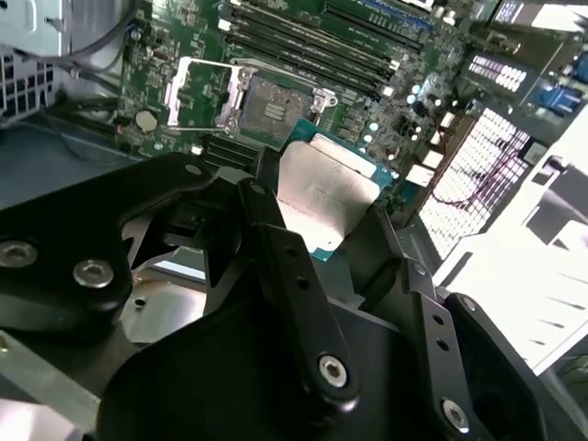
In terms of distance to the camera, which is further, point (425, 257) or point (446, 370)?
point (425, 257)

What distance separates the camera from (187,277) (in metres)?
0.258

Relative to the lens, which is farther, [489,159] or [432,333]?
[489,159]

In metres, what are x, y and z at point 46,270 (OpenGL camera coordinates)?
(-0.043, -0.009, -0.062)

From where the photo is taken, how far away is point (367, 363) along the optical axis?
7.8 cm

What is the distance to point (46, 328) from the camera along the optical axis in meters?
0.061

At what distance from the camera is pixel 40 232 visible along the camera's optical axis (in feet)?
0.223

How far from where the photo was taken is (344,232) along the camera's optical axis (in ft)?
0.527

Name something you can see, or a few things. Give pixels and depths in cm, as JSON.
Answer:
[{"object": "cpu", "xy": [327, 197], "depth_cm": 15.4}]

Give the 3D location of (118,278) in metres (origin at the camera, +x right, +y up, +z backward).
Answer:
(-0.032, -0.011, -0.067)

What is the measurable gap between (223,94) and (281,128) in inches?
2.44

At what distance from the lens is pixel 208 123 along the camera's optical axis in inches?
13.85

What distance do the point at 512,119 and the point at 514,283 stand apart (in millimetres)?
298

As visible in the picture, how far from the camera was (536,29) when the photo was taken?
0.784 feet

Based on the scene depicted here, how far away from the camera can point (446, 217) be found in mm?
305

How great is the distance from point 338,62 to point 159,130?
182mm

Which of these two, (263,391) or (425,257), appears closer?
(263,391)

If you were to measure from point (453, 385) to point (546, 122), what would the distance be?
0.212 meters
